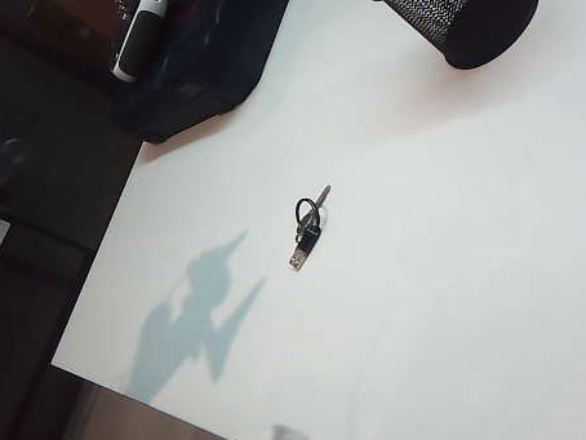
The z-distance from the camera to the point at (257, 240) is 24.5 inches.
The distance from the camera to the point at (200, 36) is 30.6 inches.
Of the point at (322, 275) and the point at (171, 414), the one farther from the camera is the point at (171, 414).
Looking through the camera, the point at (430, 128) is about 18.8 inches away.
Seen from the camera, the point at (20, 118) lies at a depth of 113.2 inches.
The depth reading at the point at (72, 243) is 112.0 inches.
